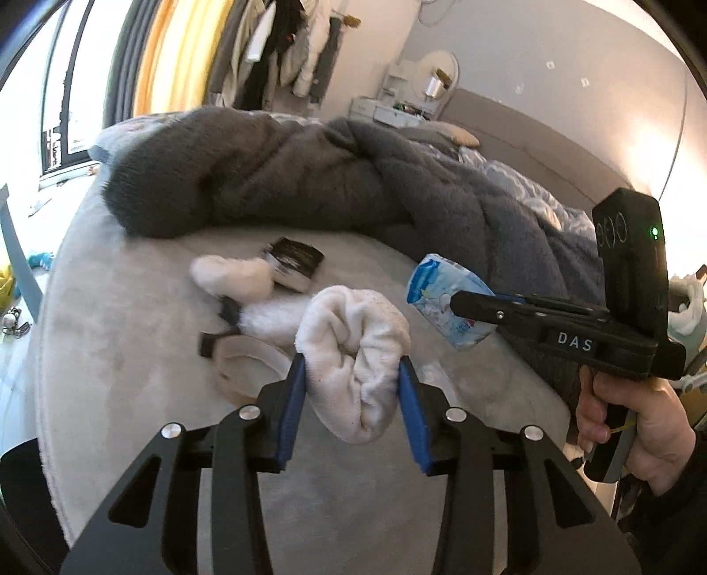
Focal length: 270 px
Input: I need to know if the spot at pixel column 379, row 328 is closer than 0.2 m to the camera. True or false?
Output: True
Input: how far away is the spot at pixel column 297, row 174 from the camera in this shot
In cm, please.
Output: 27.8 cm
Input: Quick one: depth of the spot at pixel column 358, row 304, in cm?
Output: 12.1 cm
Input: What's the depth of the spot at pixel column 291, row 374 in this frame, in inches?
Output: 4.0 in
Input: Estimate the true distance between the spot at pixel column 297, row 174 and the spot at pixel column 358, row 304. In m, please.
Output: 0.219 m
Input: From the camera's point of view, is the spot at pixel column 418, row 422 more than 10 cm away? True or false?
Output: False
